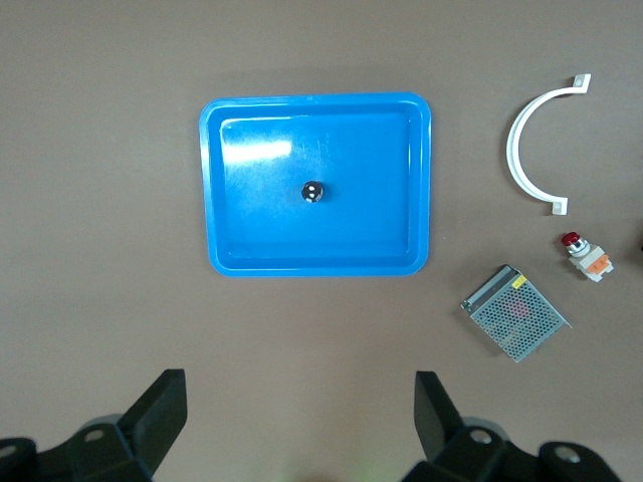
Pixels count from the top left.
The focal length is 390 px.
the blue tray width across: 33 cm.
